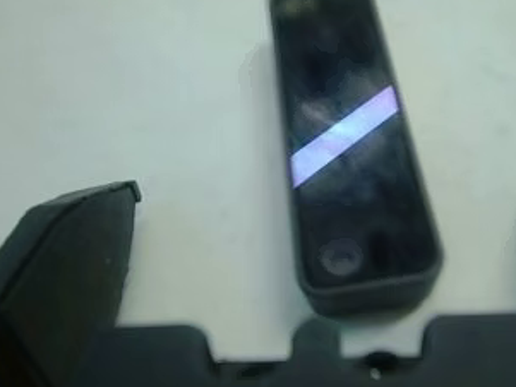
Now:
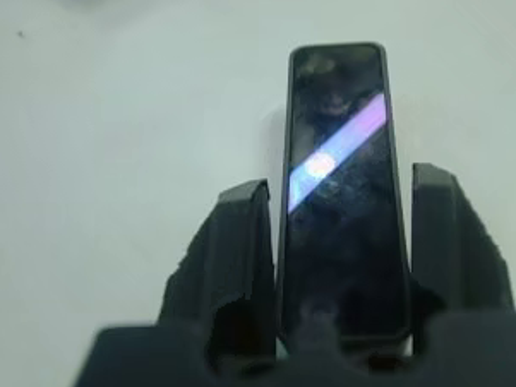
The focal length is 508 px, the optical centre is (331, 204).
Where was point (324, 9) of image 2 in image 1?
out of view
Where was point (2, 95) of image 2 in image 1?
[143, 24]
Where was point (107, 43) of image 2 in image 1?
out of view
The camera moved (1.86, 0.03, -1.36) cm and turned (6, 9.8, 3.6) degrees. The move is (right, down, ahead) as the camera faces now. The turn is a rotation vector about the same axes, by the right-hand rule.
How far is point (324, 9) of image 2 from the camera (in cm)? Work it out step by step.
In image 1: out of view, so can't triangulate
Depth ≈ 19.5 cm
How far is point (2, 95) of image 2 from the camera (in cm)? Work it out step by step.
In image 1: (143, 24)
Lens distortion: small
With the camera's turn undone = (143, 24) rotated by (-6, -9.8, -3.6) degrees = (34, 85)
Parallax in x = 34 - 2 = 32 px
Pixels from centre = 34 - 331 = -297 px
Depth = (focal length × move right - pixels from centre × move ahead) / parallax = (508 × 1.86 - (-297) × (-1.36)) / 32 = (944.88 - 403.92) / 32 = 540.96 / 32 = 16.9 cm
